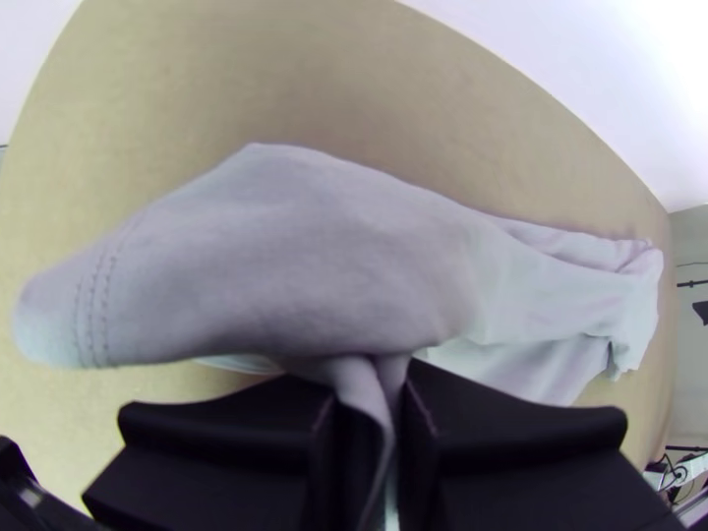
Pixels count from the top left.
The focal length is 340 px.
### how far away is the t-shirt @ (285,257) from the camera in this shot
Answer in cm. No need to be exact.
10

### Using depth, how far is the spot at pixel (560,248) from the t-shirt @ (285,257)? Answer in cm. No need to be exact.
25

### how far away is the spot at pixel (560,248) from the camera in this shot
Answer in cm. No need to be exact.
26

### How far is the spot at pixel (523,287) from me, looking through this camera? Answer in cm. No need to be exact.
22

